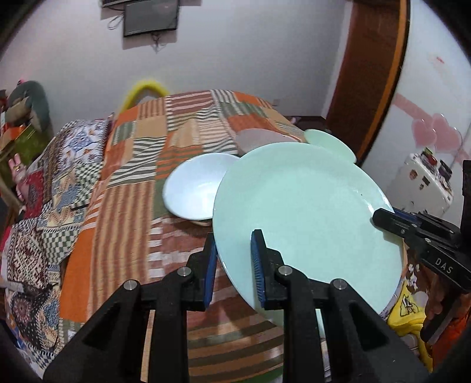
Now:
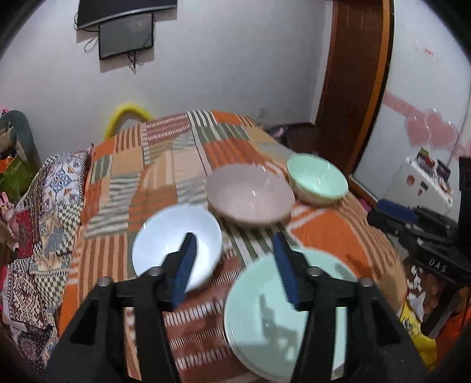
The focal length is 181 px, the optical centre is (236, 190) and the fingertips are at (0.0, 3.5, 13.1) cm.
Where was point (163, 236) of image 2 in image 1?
[194, 178]
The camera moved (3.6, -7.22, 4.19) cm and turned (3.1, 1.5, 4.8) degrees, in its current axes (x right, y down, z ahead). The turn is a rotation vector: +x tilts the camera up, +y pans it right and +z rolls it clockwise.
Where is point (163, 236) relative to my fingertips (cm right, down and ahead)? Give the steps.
In image 1: (194, 178)
Lens distortion: too large to triangulate
Depth ≈ 27.5 cm
Right of the camera ≈ -12.1 cm
Down from the camera ≈ 7.6 cm
Offset = (right, down, depth) − fingertips = (-12.1, 7.6, 27.5) − (0.0, 3.5, 13.1) = (-12.1, 4.1, 14.4) cm
Between the fingers? no
